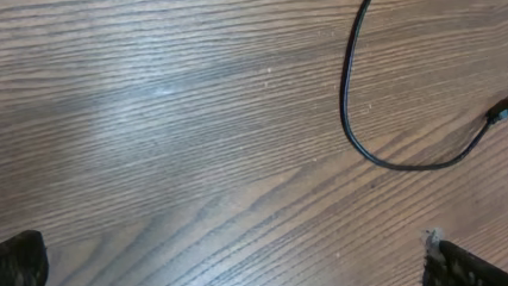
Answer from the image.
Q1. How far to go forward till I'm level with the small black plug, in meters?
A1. 0.273 m

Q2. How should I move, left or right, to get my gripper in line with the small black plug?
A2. right

